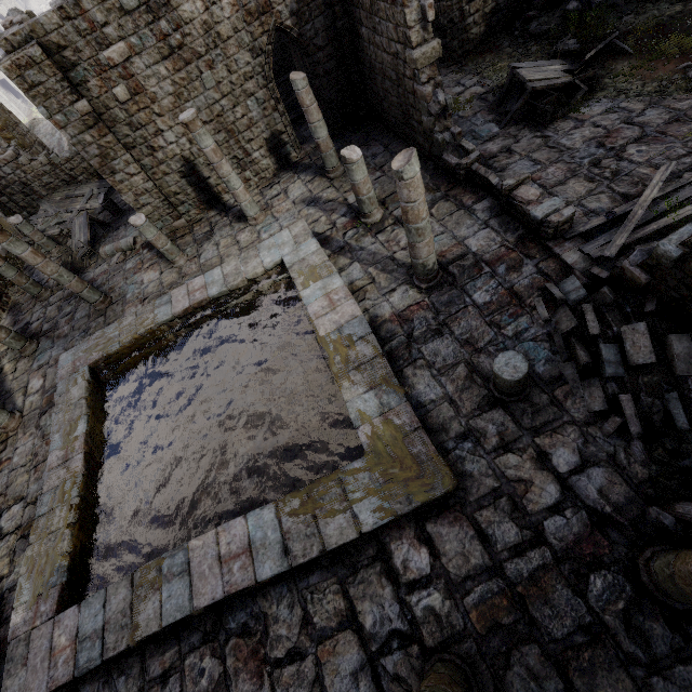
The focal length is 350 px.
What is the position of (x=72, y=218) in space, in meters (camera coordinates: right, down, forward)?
(-15.28, -7.11, 19.36)

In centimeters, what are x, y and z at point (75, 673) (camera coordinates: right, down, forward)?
(-513, 620, 656)

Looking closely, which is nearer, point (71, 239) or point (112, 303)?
point (112, 303)

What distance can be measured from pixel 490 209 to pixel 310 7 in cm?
950

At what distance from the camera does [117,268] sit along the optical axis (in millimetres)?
15055

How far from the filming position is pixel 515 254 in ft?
27.8

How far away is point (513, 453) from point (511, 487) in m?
0.59

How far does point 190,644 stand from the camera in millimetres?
6340

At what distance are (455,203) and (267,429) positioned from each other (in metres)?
8.28

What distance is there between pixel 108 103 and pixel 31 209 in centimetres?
1426

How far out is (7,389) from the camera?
12.8 meters

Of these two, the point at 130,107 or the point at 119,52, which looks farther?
the point at 130,107

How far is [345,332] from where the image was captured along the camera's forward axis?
338 inches

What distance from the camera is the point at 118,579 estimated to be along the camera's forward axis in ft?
25.9

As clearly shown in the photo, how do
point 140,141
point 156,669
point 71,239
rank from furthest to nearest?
point 71,239 > point 140,141 > point 156,669

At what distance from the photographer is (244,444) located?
856cm

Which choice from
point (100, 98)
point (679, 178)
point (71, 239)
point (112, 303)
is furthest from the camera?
point (71, 239)

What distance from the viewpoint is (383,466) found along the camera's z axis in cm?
660

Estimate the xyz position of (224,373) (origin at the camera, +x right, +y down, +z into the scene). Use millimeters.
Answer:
(-3549, 804, 10094)

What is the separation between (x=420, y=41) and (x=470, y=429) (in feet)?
32.6

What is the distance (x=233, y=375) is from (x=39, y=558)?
19.8ft

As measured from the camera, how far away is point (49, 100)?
10.7 meters
